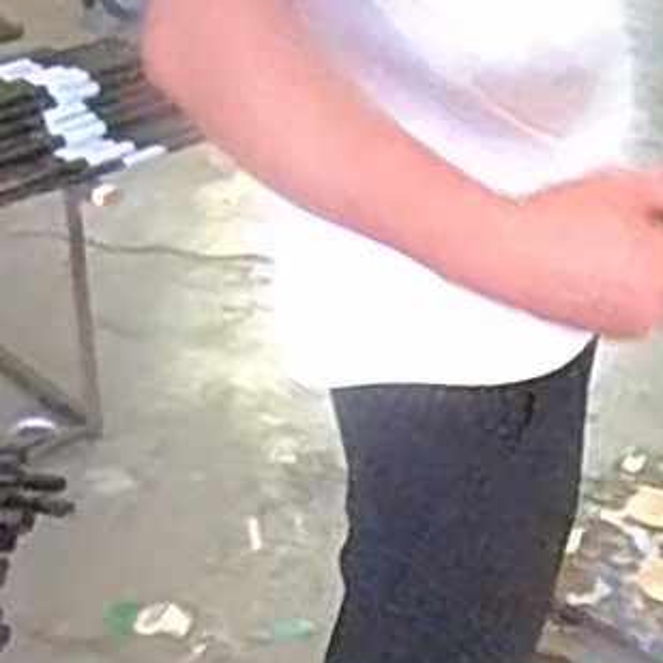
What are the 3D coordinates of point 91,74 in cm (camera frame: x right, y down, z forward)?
(-41.2, -44.2, 227.8)

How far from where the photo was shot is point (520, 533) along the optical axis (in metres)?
1.248

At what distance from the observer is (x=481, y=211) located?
2.410 ft

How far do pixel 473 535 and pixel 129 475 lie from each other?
3.758 feet

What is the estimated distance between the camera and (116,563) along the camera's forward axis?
2.131m

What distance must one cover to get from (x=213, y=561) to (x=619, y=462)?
0.720 metres

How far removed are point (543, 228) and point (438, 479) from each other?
21.16 inches

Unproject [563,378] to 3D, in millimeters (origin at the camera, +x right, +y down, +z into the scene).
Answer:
(203, 40, 1181)

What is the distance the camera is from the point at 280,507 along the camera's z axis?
2.308 m

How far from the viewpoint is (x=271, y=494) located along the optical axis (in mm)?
2341

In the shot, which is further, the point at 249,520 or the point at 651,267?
the point at 249,520

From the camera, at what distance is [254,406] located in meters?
2.559

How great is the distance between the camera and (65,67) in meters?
2.255

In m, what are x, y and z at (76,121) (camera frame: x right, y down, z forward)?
(-0.419, -0.346, 2.187)

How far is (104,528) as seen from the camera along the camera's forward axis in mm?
2167

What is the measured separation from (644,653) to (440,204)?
1.355 m

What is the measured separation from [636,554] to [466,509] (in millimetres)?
917

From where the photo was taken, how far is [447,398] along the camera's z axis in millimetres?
1198

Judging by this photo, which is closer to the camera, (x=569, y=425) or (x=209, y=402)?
(x=569, y=425)

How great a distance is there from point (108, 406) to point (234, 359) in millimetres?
334

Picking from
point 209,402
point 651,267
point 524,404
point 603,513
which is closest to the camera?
point 651,267

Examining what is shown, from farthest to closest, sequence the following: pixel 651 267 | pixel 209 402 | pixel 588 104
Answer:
pixel 209 402
pixel 588 104
pixel 651 267

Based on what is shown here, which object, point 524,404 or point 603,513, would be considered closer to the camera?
point 524,404
